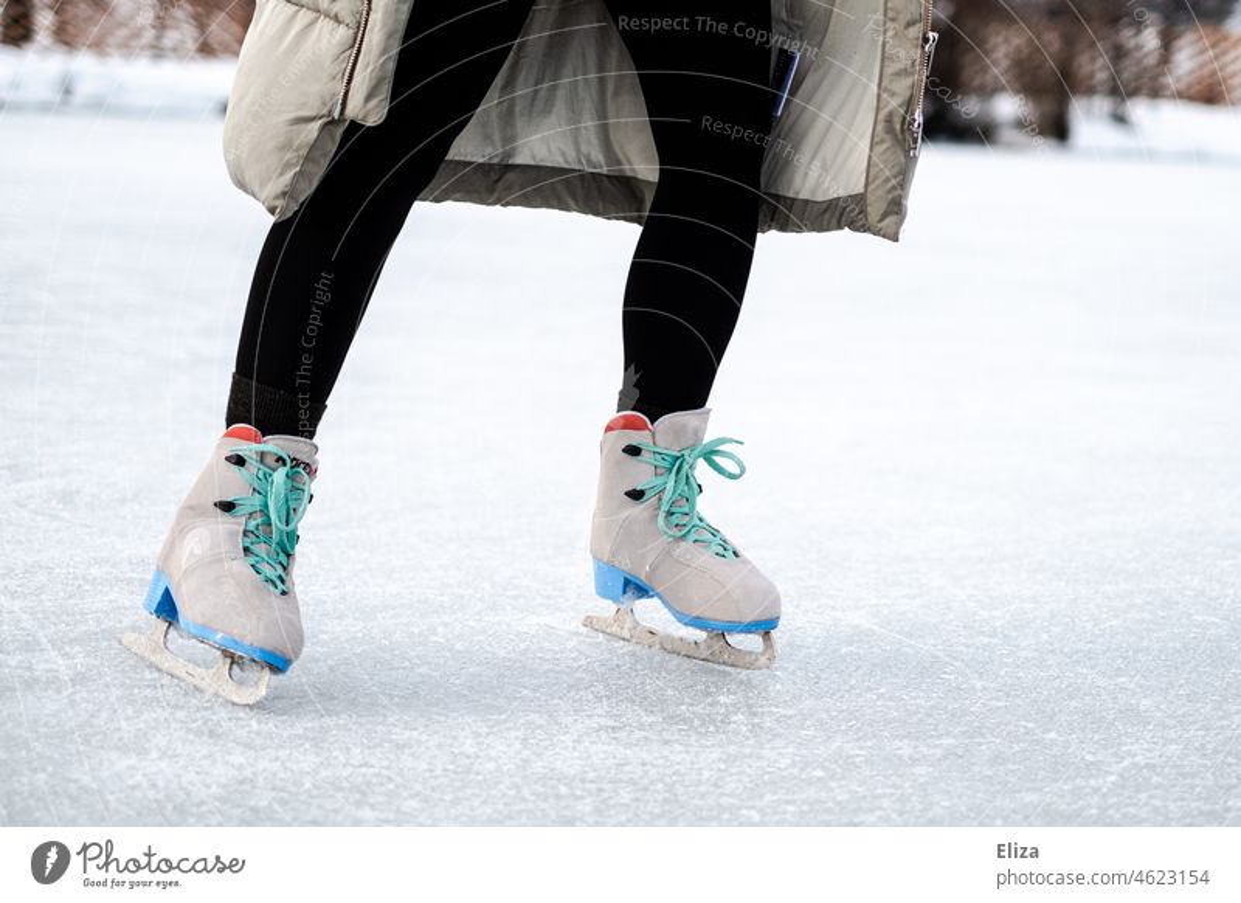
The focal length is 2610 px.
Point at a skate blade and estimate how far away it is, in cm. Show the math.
Pixel: (681, 644)
Endpoints: (582, 621), (774, 660)
Apparent size = sqrt((774 - 582)**2 + (660 - 621)**2) = 196 px
True size ~ 22.4 cm
Depth = focal length * true size / apparent size = 2610 * 22.4 / 196 = 298.3 cm
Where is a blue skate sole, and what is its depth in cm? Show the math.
Pixel: (642, 590)
Endpoints: (594, 577), (774, 629)
Apparent size = sqrt((774 - 594)**2 + (629 - 577)**2) = 187 px
True size ~ 21.4 cm
Depth = focal length * true size / apparent size = 2610 * 21.4 / 187 = 298.7 cm
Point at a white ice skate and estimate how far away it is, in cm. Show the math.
Pixel: (235, 565)
Endpoints: (207, 689), (262, 438)
Apparent size = sqrt((262 - 207)**2 + (689 - 438)**2) = 257 px
True size ~ 26.9 cm
Depth = focal length * true size / apparent size = 2610 * 26.9 / 257 = 273.2 cm
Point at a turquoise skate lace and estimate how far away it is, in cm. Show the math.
Pixel: (270, 512)
Endpoints: (270, 446), (272, 590)
Apparent size = sqrt((272 - 270)**2 + (590 - 446)**2) = 144 px
True size ~ 15.2 cm
Depth = focal length * true size / apparent size = 2610 * 15.2 / 144 = 275.5 cm
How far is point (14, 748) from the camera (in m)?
2.534
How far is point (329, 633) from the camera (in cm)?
297.3
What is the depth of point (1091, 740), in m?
2.710
